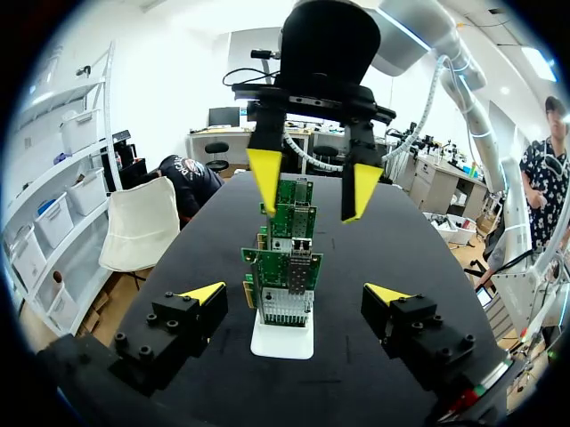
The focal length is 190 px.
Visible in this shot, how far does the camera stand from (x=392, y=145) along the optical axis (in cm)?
216.0

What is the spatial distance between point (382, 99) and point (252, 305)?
3.169 meters

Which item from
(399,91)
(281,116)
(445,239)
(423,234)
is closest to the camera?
(281,116)

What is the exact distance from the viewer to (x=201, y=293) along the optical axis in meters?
0.084

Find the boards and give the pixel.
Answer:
(285, 268)

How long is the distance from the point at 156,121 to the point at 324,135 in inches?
90.44

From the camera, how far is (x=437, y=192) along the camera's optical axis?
1540mm

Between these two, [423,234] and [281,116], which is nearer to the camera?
[281,116]

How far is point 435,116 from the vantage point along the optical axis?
2.081 meters

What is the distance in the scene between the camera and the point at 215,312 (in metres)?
0.084

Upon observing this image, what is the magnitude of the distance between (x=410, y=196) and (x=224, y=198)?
2.129 m

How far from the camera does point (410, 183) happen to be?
197.8cm

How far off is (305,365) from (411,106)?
11.039 feet

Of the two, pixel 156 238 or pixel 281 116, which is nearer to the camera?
pixel 281 116

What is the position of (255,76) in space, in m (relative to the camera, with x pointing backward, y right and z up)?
(-2.334, -0.619, 2.279)

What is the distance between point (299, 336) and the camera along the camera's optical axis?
0.696 feet

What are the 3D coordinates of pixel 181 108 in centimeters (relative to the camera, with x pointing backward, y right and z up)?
(-194.7, -157.2, 152.3)

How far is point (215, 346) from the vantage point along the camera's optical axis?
189 mm
